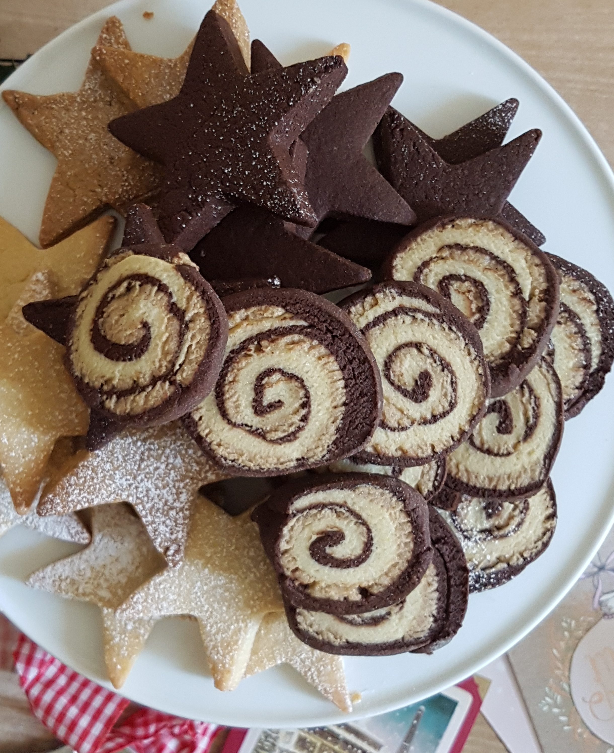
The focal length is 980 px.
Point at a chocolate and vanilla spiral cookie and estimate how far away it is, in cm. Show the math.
Position in the image: (287, 387)
Edge pixels: (242, 474), (329, 303)
Span in pixels = sqrt((329 - 242)^2 + (474 - 303)^2) = 192 px
Physical span: about 5.7 cm
Distance from the camera = focal length * physical span / span in pixels = 980 * 5.7 / 192 = 29.1 cm
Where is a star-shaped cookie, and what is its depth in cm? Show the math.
Position in the image: (229, 135)
Edge pixels: (161, 227), (321, 58)
Span in pixels = sqrt((321 - 161)^2 + (227 - 58)^2) = 233 px
Physical span: about 6.9 cm
Distance from the camera = focal length * physical span / span in pixels = 980 * 6.9 / 233 = 29.0 cm
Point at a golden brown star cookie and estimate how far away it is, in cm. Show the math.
Position in the image: (205, 595)
Edge pixels: (114, 680), (259, 543)
Span in pixels = sqrt((259 - 114)^2 + (680 - 543)^2) = 199 px
Physical span: about 6.5 cm
Distance from the camera = focal length * physical span / span in pixels = 980 * 6.5 / 199 = 32.0 cm
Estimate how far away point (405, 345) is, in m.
0.301
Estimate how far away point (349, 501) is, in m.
0.307
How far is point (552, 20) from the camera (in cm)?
35.6
